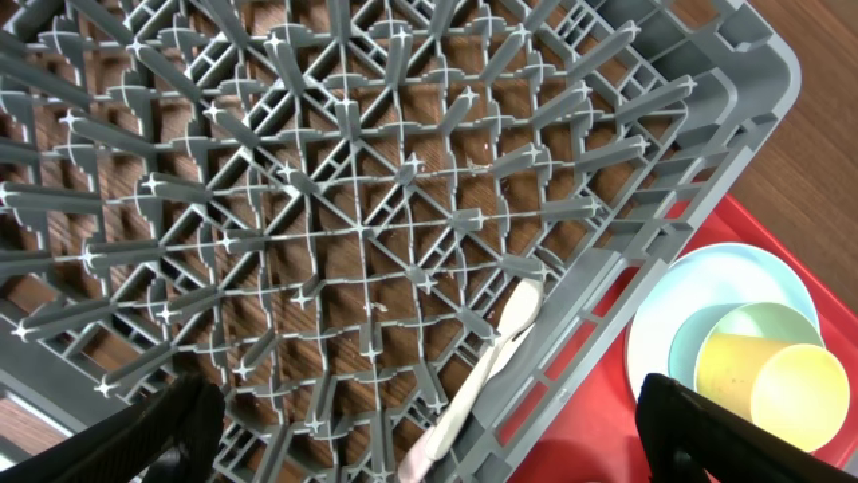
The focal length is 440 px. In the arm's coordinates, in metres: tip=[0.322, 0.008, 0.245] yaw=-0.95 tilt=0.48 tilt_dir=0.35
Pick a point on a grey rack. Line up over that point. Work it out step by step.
Grey rack: at (711, 79)
Where the gripper would land: (384, 285)
Error right in the image ≈ 0.244 m
Error up in the image ≈ 0.162 m
Image right, in the arm's axes = (cos(yaw), sin(yaw)) = (cos(-0.95), sin(-0.95)) = (0.582, -0.813)
Image up, in the arm's axes = (-sin(yaw), cos(yaw)) = (0.813, 0.582)
Move = error right · image right + error up · image up = 0.244 · (0.582, -0.813) + 0.162 · (0.813, 0.582) = (0.274, -0.104) m
Goal = tip + move = (0.322, 0.008) + (0.274, -0.104) = (0.596, -0.096) m
Distance to move = √(0.274² + (-0.104)²) = 0.293 m
Lined up to begin with (within 0.02 m)? 0.293 ≥ 0.02, so no
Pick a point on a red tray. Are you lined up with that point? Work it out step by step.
Red tray: at (587, 450)
Where the gripper would land: (384, 285)
Error right in the image ≈ 0.177 m
Error up in the image ≈ -0.143 m
Image right, in the arm's axes = (cos(yaw), sin(yaw)) = (cos(-0.95), sin(-0.95)) = (0.582, -0.813)
Image up, in the arm's axes = (-sin(yaw), cos(yaw)) = (0.813, 0.582)
Move = error right · image right + error up · image up = 0.177 · (0.582, -0.813) + (-0.143) · (0.813, 0.582) = (-0.013, -0.227) m
Goal = tip + move = (0.322, 0.008) + (-0.013, -0.227) = (0.309, -0.219) m
Distance to move = √((-0.013)² + (-0.227)²) = 0.227 m
Lined up (within 0.02 m)? 0.227 ≥ 0.02, so no
